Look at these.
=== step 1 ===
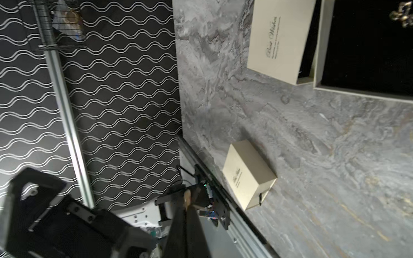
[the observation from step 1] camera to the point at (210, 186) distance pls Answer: 0.540 meters, roughly.
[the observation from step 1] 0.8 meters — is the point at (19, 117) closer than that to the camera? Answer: yes
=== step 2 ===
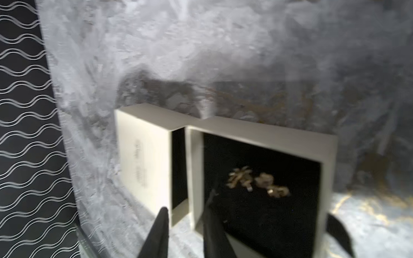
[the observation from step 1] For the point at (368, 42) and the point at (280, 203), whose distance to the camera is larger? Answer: The point at (280, 203) is the farther one.
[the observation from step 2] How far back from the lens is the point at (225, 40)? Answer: I'd say 0.124 meters.
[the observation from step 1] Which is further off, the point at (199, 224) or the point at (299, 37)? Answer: The point at (299, 37) is further away.
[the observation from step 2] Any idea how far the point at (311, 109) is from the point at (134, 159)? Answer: Looks like 0.140 meters.
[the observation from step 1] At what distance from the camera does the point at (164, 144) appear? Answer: The camera is 0.791 meters from the point at (164, 144).
